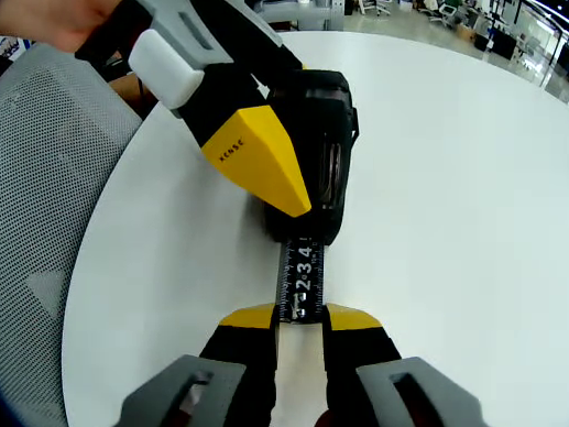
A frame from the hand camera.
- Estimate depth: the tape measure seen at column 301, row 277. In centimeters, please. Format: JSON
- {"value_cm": 11.6}
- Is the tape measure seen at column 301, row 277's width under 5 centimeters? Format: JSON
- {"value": true}
